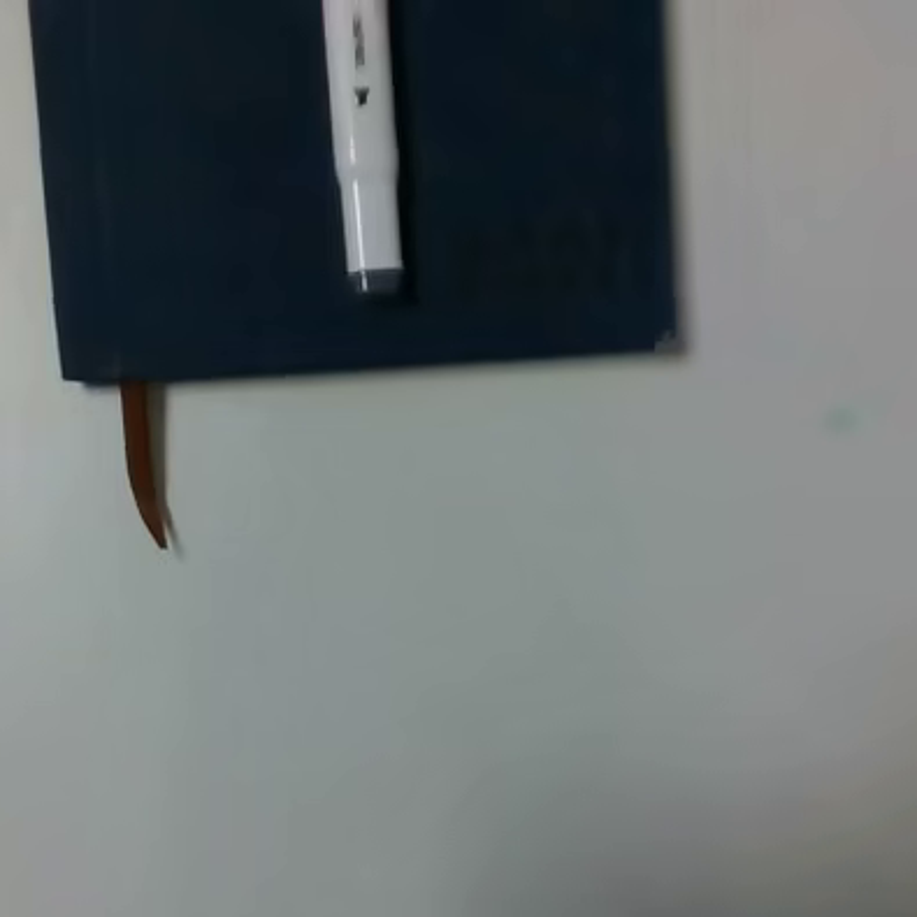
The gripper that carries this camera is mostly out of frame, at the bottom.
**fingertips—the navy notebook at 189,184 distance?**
26.5 centimeters

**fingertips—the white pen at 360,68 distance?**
26.0 centimeters

